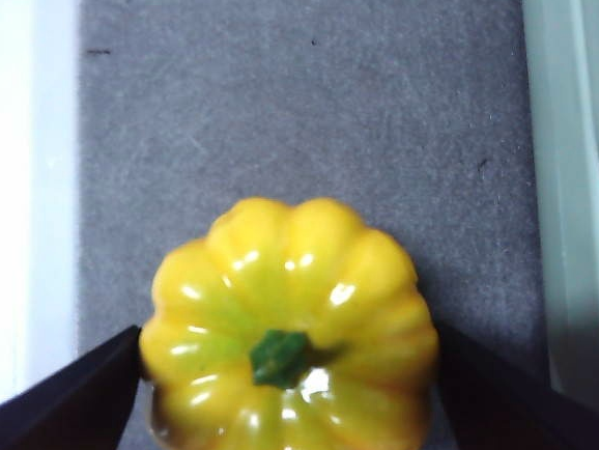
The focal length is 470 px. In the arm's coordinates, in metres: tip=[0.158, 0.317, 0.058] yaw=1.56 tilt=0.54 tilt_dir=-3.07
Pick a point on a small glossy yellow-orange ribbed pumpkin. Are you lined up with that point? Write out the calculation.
Small glossy yellow-orange ribbed pumpkin: at (288, 333)
Going straight down, the gripper lands at: (289, 340)
Gap right in the image ≈ 0.000 m
Gap up in the image ≈ 0.004 m
Image right, in the arm's axes = (cos(yaw), sin(yaw)) = (cos(1.56), sin(1.56)) = (0.011, 1.000)
Image up, in the arm's axes = (-sin(yaw), cos(yaw)) = (-1.000, 0.011)
Move = gap right × image right + gap up × image up = 0.000 × (0.011, 1.000) + 0.004 × (-1.000, 0.011) = (-0.004, 0.000) m
Goal = tip + move = (0.158, 0.317) + (-0.004, 0.000) = (0.154, 0.317) m
Distance to move = √((-0.004)² + 0.000²) = 0.004 m
Lined up (within 0.02 m)? 0.004 < 0.02, so yes
